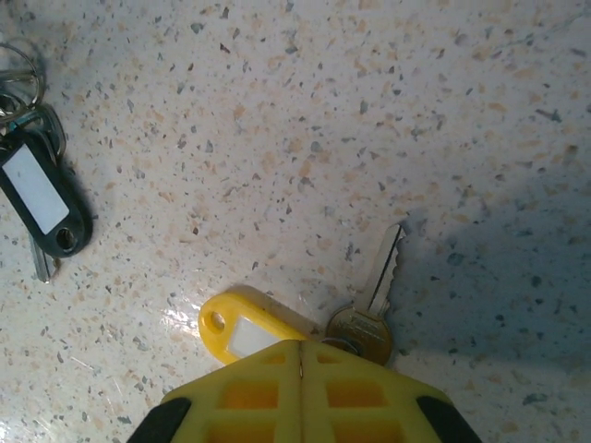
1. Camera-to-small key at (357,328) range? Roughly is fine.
9 centimetres.
